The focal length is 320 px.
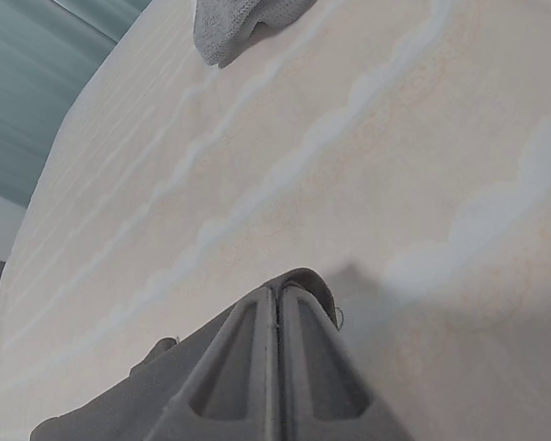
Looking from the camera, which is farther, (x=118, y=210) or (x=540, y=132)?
(x=118, y=210)

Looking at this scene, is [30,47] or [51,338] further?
[30,47]

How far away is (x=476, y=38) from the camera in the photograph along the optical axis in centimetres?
10.0

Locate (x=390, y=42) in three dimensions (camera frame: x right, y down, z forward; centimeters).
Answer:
(5.5, -8.0, 13.0)

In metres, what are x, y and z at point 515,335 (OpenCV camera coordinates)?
(0.062, 0.034, 0.076)

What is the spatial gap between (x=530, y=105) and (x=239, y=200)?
0.136m

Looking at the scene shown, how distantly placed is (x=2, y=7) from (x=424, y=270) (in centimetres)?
187.2

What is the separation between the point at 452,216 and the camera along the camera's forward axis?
96 millimetres

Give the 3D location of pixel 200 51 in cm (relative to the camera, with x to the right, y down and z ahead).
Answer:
(-6.4, -13.8, 24.1)

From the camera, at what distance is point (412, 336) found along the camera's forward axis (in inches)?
3.76

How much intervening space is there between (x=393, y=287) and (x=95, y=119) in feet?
2.153

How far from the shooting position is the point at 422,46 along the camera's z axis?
0.117 m

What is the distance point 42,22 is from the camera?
1120 millimetres

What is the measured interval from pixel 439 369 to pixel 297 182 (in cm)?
9.2

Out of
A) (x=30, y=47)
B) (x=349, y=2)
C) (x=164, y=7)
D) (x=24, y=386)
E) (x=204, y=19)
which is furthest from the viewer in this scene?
(x=30, y=47)

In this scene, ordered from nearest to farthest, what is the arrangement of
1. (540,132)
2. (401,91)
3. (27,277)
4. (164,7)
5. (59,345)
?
(540,132), (401,91), (59,345), (27,277), (164,7)

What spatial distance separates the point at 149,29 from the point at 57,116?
1376mm

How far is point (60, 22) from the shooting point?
1150 mm

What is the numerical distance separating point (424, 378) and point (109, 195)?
0.330 m

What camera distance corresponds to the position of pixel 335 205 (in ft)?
0.422

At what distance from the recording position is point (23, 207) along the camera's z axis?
2.143 m

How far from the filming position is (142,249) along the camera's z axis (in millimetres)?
228

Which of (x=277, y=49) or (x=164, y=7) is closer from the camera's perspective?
(x=277, y=49)
